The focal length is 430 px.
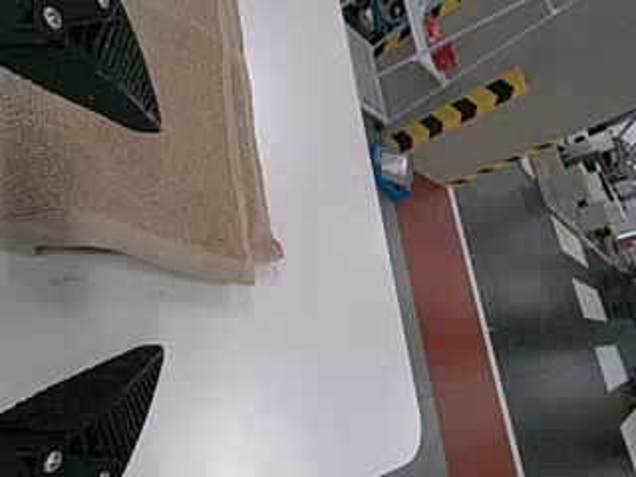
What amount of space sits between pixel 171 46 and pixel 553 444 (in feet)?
12.36

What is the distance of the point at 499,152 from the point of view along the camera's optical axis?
8.466ft

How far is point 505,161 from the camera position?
2722 millimetres

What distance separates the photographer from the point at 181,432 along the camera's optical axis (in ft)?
0.78

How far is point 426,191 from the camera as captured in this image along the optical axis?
109.10 inches

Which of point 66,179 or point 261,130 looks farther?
point 261,130

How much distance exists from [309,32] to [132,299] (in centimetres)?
39.3

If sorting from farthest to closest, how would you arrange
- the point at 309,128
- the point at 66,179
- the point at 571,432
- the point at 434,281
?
1. the point at 571,432
2. the point at 434,281
3. the point at 309,128
4. the point at 66,179

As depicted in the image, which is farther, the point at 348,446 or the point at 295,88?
the point at 295,88

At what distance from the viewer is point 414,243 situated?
2.39 meters

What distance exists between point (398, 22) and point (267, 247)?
2.66 metres

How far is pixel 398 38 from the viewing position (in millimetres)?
2501

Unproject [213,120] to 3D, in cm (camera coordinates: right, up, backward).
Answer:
(-7.6, 8.6, -31.6)

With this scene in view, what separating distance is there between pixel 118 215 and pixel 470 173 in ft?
9.39

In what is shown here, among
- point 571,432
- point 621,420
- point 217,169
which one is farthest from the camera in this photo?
point 621,420

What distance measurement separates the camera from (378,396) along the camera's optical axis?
0.38 m

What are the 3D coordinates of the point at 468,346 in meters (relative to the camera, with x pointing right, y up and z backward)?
(0.880, -0.634, -2.497)

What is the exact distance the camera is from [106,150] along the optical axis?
241 mm

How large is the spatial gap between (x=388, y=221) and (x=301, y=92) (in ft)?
5.98

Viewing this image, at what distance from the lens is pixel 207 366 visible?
0.26 m

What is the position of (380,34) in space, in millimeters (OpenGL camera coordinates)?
(388, 1258, -2635)

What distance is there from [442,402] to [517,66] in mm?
1644

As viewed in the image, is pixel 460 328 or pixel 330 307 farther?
pixel 460 328
